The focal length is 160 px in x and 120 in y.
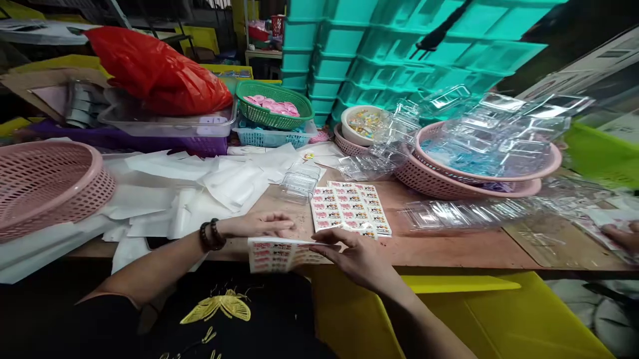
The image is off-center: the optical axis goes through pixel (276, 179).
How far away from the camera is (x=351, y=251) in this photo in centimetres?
22.1

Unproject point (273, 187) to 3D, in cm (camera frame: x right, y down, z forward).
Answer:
(-1.0, 3.1, 48.3)

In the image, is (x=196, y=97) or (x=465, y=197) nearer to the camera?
(x=196, y=97)

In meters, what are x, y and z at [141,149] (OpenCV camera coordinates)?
(-0.382, -0.116, 0.452)

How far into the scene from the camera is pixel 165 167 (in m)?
0.36

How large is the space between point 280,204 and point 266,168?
6.85 inches

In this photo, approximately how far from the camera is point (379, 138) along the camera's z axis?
0.49 metres

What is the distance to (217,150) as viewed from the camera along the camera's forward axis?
51.5 centimetres

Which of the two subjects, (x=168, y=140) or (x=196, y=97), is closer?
(x=196, y=97)

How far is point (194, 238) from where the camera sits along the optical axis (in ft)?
0.86

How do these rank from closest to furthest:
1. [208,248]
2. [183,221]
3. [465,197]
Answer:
[208,248], [183,221], [465,197]

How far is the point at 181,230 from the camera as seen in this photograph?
36.6 cm

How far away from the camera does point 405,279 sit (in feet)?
1.06

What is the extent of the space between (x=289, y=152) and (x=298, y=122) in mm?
127

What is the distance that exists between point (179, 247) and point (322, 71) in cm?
76.8

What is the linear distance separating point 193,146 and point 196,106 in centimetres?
14.8

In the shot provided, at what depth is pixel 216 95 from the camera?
451mm

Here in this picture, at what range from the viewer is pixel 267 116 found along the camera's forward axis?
474mm

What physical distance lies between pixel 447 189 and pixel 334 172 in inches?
12.00

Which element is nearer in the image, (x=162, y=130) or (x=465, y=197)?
(x=162, y=130)

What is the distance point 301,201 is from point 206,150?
36.7cm

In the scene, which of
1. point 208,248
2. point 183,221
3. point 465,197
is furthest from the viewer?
point 465,197

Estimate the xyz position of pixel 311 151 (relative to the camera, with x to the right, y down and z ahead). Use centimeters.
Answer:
(13.2, -14.6, 60.1)
